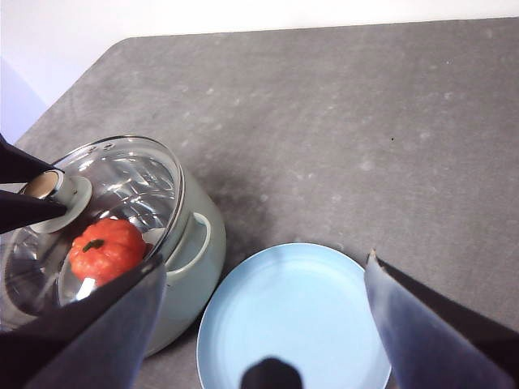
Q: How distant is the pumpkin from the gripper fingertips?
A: about 313 millimetres
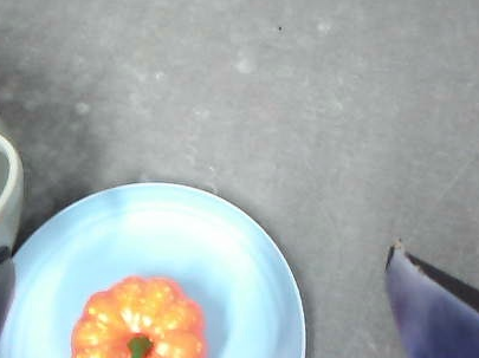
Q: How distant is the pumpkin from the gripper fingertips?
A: about 177 millimetres
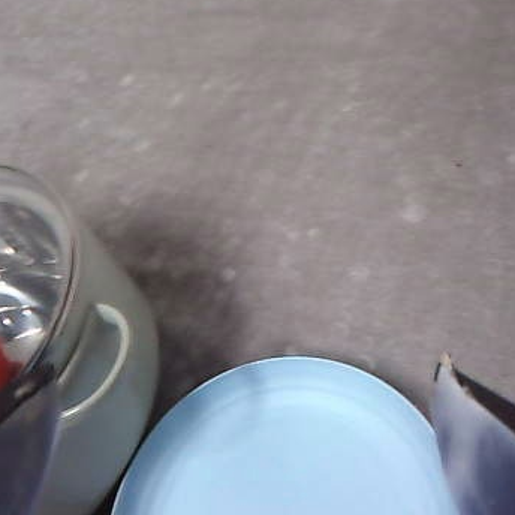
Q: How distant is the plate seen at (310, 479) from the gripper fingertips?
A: about 291 millimetres
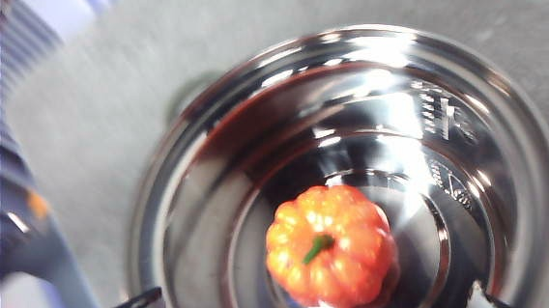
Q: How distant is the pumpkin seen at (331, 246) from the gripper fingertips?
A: about 119 millimetres
